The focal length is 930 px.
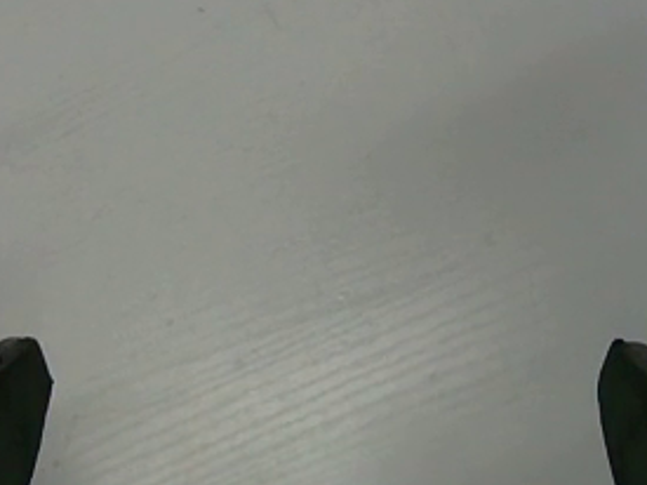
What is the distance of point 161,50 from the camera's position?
341 mm

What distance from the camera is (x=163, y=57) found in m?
0.340

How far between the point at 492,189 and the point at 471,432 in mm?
78

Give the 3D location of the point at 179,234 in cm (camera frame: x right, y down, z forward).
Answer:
(-5.1, -0.3, 32.7)

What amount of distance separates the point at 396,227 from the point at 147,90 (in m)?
0.107

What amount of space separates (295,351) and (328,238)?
0.129ft

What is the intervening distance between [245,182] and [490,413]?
114mm

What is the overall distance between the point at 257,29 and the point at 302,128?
0.042 meters

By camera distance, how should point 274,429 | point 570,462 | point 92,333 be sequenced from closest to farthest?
point 570,462 → point 274,429 → point 92,333

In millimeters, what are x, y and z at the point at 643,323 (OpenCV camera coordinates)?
(99, 25, 287)

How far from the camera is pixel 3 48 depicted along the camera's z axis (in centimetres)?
35.7

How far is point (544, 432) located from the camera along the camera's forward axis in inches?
11.34

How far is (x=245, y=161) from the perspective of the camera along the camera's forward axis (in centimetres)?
32.6

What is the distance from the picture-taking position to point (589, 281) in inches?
11.53

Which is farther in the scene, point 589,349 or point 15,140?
point 15,140

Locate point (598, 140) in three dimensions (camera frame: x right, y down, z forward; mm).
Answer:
(89, -33, 300)

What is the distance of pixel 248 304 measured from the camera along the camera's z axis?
317mm

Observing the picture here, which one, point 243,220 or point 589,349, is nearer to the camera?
point 589,349

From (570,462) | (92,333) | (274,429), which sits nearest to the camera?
(570,462)

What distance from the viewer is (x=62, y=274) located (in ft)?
1.098

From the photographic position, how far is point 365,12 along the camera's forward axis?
32.5cm

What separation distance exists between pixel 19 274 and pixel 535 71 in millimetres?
196
